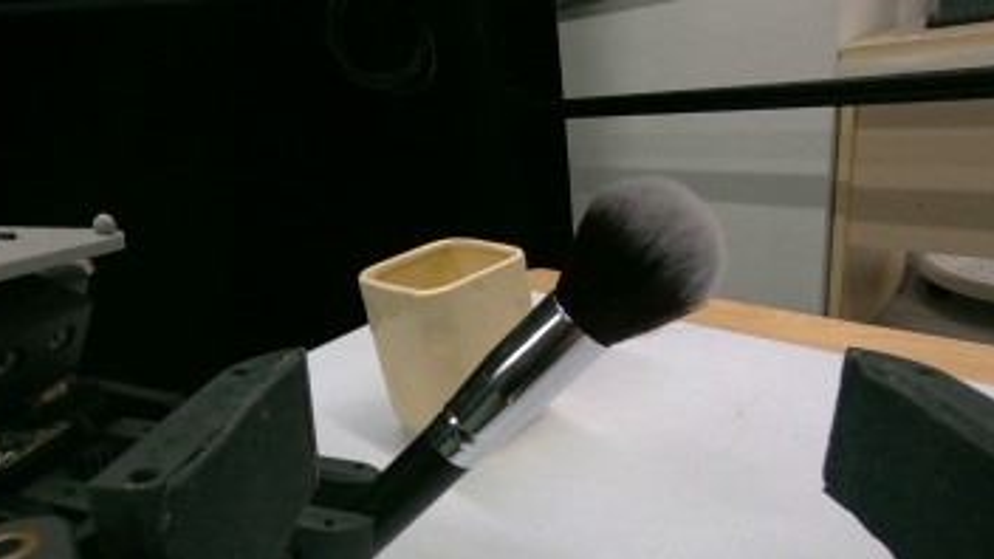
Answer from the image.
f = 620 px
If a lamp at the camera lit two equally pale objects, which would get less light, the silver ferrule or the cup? The cup
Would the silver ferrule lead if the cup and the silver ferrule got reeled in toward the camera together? Yes
